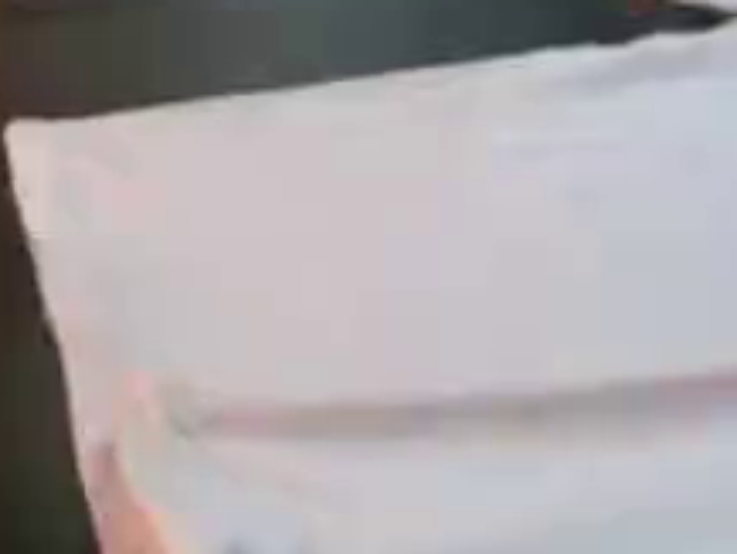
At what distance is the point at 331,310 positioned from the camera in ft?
1.247

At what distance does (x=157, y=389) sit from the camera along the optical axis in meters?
0.331

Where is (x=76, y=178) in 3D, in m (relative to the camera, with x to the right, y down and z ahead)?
(-0.124, -0.042, 0.467)

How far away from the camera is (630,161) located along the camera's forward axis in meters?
0.487

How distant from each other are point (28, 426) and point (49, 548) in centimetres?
5.7

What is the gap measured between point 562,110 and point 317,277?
184mm

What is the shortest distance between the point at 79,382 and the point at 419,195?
0.172m

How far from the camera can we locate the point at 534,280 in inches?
15.67

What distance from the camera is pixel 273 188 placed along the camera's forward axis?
46.1cm

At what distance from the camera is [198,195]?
457 millimetres

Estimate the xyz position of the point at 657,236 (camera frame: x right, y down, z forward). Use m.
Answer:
(0.100, -0.013, 0.427)

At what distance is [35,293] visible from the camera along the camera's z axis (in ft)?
1.302

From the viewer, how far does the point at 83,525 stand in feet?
0.972

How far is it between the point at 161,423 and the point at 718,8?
0.455m

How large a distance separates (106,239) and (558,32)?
306 millimetres

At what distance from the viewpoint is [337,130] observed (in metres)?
0.511

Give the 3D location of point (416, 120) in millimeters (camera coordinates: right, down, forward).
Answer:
(18, -69, 522)
